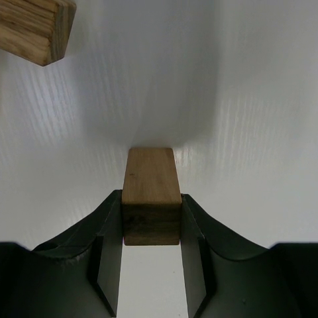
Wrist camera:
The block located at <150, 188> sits 135 millimeters from the camera.
